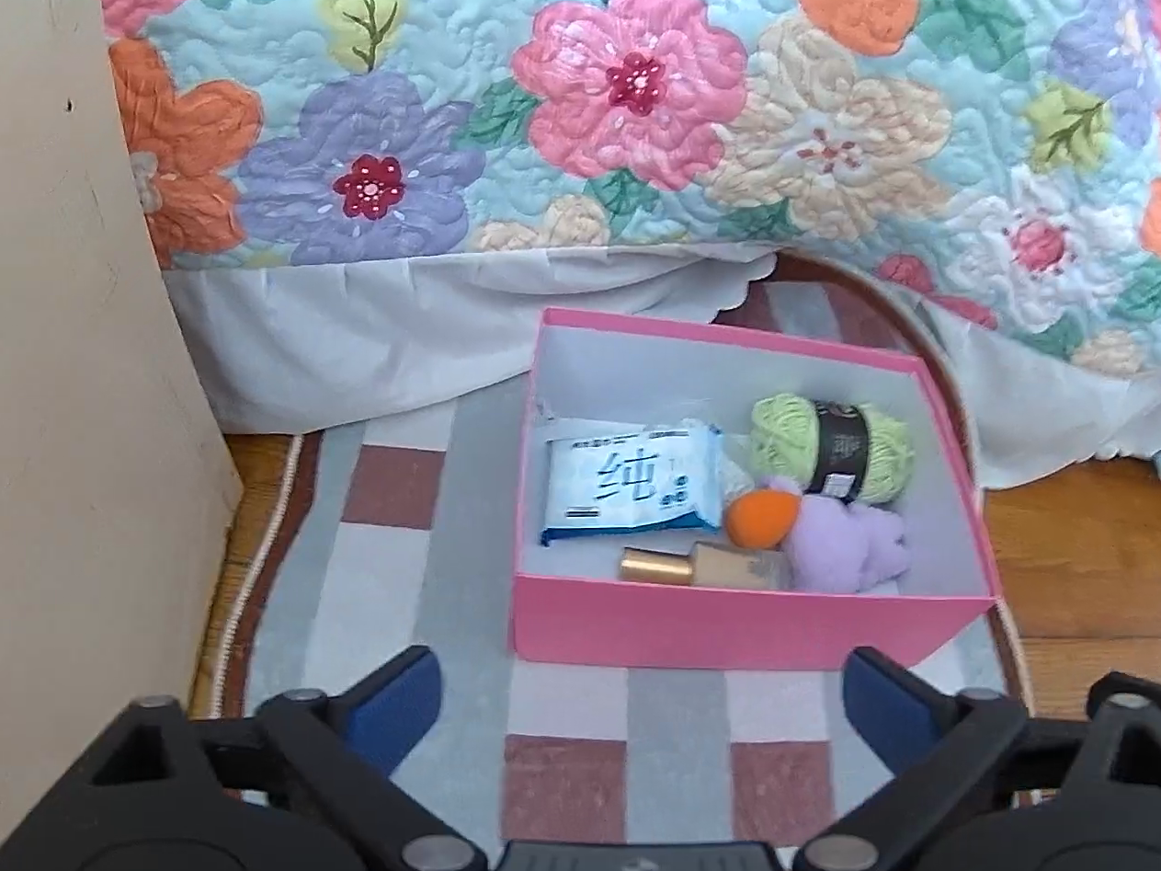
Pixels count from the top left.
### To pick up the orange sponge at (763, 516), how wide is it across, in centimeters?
around 4.6 cm

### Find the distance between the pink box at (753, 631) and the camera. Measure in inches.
around 15.0 in

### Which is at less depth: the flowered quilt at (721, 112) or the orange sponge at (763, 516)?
the flowered quilt

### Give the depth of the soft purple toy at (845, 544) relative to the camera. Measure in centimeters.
around 45.8 cm

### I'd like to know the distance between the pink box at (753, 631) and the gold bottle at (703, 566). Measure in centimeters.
around 6.7 cm

